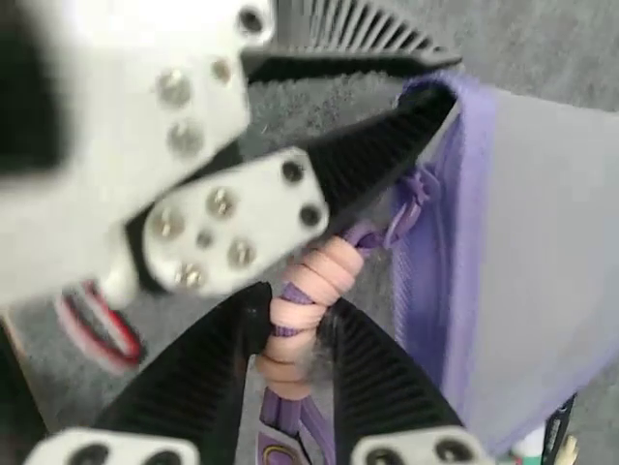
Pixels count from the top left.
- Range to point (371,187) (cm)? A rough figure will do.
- ~11 cm
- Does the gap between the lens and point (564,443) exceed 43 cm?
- No
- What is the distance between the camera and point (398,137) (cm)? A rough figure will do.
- ~12 cm
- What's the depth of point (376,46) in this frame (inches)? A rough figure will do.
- ~5 in
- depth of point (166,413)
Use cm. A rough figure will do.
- ~8 cm
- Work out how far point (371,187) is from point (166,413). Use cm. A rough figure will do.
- ~7 cm
